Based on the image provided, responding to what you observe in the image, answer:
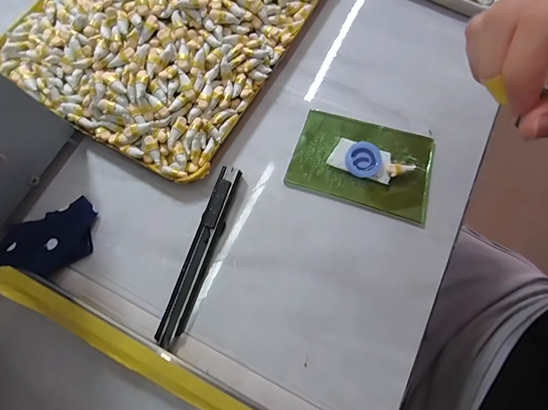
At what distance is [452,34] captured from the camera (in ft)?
0.886

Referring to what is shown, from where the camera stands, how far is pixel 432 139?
24.9cm

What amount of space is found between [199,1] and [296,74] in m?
0.092

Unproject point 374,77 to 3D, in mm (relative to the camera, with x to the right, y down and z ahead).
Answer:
(85, -109, 261)

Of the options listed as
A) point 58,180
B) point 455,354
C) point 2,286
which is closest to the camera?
point 2,286

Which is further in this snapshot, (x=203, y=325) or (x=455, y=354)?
(x=455, y=354)

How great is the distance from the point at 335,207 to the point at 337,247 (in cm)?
2.9

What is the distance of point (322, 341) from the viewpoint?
22.2 cm

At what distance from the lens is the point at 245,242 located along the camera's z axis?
232 millimetres

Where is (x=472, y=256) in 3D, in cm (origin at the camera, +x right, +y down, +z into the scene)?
(24.4, 6.2, 39.9)

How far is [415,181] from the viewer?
0.239m

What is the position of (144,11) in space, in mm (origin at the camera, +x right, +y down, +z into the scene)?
(-94, -141, 219)

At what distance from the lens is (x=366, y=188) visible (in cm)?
23.7

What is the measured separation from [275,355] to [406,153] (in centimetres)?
17.3

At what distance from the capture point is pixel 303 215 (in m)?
0.238

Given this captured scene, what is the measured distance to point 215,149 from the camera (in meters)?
0.233

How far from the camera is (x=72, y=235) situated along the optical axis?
0.223 metres

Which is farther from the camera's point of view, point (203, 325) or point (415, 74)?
point (415, 74)

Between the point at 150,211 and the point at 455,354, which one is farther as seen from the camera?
the point at 455,354

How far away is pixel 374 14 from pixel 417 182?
0.160 metres

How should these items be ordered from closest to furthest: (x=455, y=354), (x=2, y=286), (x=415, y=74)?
(x=2, y=286) < (x=415, y=74) < (x=455, y=354)

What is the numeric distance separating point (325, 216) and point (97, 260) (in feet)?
0.544

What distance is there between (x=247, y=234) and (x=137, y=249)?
7.9 cm
